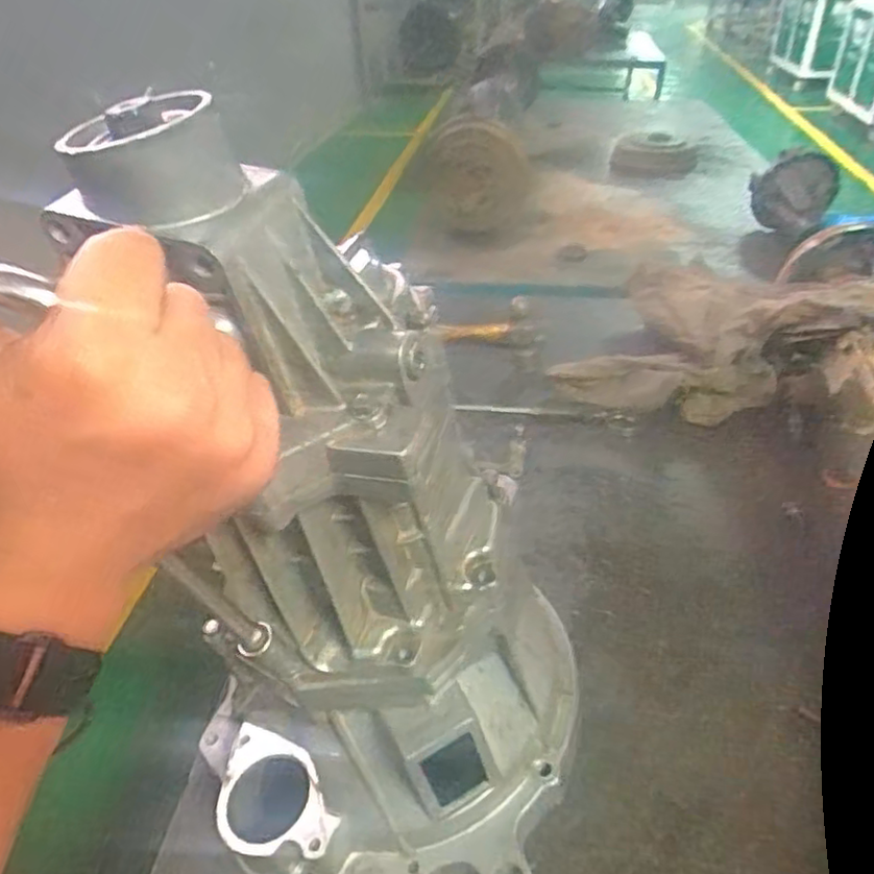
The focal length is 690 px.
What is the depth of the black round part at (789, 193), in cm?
142.3
